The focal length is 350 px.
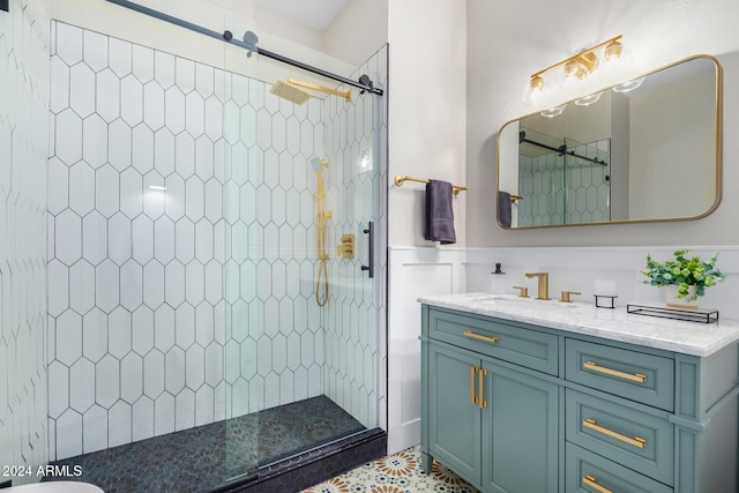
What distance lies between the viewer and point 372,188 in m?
2.08

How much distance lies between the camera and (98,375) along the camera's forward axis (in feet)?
6.32

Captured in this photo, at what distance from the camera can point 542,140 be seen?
1890 millimetres

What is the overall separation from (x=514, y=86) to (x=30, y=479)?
3073mm

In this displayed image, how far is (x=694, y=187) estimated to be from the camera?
138 cm

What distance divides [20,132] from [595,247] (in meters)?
2.54

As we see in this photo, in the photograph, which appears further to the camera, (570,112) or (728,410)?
(570,112)

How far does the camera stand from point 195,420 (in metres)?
2.17

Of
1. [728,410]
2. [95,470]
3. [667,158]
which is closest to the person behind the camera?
[728,410]

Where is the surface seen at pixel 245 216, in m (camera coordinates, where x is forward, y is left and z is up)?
(1.74, 0.61, 0.15)

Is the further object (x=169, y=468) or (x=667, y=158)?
(x=169, y=468)

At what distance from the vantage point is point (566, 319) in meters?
1.25

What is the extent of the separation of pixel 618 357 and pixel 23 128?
2.39 meters

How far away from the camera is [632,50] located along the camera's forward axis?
1.57 meters

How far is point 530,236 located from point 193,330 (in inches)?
82.7

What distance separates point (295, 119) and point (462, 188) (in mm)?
1186

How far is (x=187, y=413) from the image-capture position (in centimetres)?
216

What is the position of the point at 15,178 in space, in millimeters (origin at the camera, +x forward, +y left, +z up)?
(1355, 1369, 264)

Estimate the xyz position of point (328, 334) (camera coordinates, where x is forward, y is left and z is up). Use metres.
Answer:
(2.40, 0.28, -0.60)

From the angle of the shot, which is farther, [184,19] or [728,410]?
[184,19]

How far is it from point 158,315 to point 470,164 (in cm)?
215

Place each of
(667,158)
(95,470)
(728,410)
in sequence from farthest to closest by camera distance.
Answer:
(95,470), (667,158), (728,410)

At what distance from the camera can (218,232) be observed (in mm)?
2242
